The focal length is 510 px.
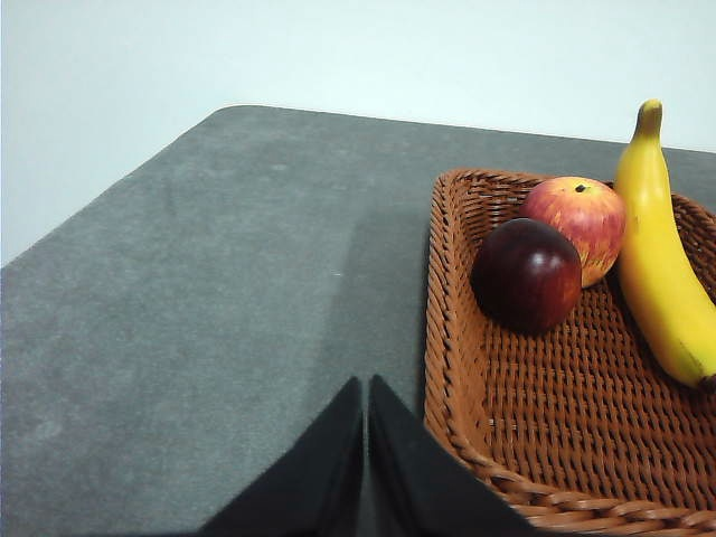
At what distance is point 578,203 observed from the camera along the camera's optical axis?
327 mm

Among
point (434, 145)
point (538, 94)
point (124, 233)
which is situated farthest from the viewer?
point (538, 94)

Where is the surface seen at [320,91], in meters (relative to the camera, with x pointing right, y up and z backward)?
(-0.062, 0.240, -0.685)

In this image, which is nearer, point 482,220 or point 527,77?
point 482,220

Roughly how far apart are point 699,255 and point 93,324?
394 millimetres

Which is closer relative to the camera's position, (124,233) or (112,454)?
(112,454)

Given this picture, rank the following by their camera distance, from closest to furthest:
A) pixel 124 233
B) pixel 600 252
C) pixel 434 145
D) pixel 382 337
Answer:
pixel 382 337 → pixel 600 252 → pixel 124 233 → pixel 434 145

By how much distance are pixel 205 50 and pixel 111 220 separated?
0.369 metres

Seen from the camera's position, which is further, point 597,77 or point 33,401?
point 597,77

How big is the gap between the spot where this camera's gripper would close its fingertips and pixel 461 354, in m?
0.119

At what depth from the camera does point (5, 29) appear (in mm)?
668

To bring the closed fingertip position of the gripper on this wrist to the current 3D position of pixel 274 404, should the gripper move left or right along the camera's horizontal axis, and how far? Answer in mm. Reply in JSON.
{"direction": "left", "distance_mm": 48}

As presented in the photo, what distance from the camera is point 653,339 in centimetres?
29.2

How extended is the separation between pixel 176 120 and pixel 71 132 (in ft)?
0.538

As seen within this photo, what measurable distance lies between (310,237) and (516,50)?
16.31 inches

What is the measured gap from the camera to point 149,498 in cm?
21.2

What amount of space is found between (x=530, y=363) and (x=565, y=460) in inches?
2.58

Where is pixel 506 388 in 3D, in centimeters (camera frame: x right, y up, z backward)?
(7.5, -6.4, -27.3)

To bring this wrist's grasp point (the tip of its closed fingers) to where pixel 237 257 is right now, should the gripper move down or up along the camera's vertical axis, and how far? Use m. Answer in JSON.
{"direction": "up", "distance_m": 0.038}

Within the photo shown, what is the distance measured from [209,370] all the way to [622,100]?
63.3cm

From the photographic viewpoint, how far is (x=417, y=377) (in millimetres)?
281

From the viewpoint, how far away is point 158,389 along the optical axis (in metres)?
0.261

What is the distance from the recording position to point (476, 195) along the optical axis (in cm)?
39.6

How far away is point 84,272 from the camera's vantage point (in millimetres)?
341

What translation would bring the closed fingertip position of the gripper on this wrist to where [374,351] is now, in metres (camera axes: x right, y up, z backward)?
(0.004, -0.019, -0.174)

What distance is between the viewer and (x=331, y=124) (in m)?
0.673

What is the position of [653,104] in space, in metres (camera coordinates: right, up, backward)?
(0.190, 0.109, -0.337)
